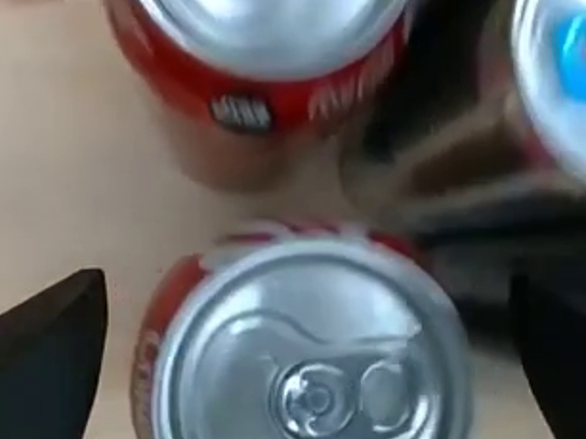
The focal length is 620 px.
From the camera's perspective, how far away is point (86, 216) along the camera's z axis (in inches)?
8.74

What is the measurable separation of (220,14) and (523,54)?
0.169ft

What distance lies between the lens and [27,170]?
22.0cm

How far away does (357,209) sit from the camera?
9.14 inches

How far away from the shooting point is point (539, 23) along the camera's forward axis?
10.3cm

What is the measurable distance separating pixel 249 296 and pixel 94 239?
0.456 ft

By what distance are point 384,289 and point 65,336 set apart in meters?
0.050

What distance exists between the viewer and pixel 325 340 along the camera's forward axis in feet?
0.332

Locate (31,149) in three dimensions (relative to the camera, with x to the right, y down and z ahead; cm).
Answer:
(-9.6, -2.6, 22.0)

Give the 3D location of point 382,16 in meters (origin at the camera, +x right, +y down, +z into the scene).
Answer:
(0.016, -0.037, 0.110)

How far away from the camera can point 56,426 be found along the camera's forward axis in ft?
0.273

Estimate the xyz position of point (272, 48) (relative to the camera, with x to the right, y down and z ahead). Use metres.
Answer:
(-0.004, -0.030, 0.106)

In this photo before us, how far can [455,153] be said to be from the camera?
0.135 metres

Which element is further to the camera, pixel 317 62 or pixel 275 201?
pixel 275 201

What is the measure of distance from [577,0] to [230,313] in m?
0.078

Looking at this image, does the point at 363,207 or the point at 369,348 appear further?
the point at 363,207

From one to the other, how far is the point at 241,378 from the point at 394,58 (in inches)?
2.57

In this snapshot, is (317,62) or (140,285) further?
(140,285)

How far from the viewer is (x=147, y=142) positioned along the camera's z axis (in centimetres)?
22.7

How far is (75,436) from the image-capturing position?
0.298 feet

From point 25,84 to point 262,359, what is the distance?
170mm
